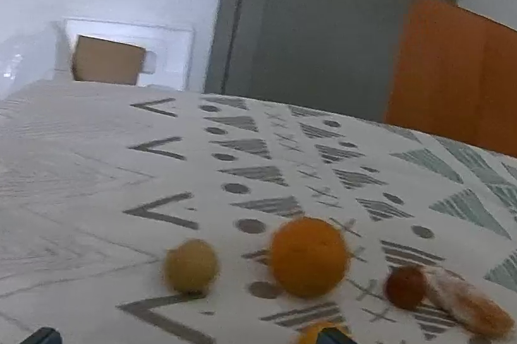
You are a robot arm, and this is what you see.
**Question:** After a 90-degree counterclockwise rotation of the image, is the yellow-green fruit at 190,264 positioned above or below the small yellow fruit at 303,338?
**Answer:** below

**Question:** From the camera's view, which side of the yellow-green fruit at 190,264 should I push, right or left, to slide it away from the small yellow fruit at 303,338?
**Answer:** right

